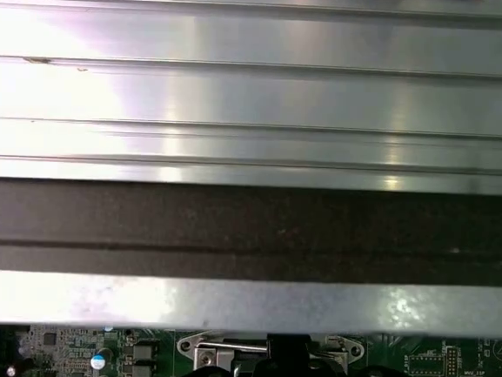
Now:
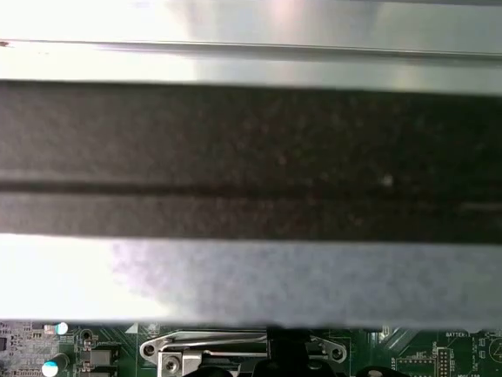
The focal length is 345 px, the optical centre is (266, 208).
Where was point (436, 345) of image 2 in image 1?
[445, 344]
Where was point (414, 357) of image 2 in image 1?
[425, 354]
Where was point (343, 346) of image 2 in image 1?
[360, 345]
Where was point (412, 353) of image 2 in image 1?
[424, 351]
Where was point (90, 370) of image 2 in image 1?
[132, 363]
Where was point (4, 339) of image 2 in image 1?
[54, 335]
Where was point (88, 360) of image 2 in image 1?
[130, 354]
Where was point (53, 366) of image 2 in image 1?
[100, 359]
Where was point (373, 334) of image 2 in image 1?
[387, 336]
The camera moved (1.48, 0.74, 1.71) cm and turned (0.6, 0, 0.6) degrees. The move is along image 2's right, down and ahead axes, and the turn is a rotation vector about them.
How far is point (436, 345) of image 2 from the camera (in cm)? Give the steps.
Match in image 1: (445, 344)
Lens distortion: small
Corrected for the turn = (445, 344) rotated by (-0.6, 0, -0.6) degrees = (447, 346)
Disparity in x = 447 - 436 = 11 px
Pixels from centre = 447 - 266 = 181 px
Depth = (focal length * move right - pixels from centre * move ahead) / disparity = (345 * 1.48 - 181 * 1.71) / 11 = (510.6 - 309.51) / 11 = 201.09 / 11 = 18.3 cm
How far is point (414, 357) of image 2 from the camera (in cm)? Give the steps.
Match in image 1: (425, 354)
Lens distortion: small
Corrected for the turn = (425, 354) rotated by (-0.6, 0, -0.6) degrees = (427, 357)
Disparity in x = 427 - 414 = 13 px
Pixels from centre = 427 - 266 = 161 px
Depth = (focal length * move right - pixels from centre * move ahead) / disparity = (345 * 1.48 - 161 * 1.71) / 13 = (510.6 - 275.31) / 13 = 235.29 / 13 = 18.1 cm
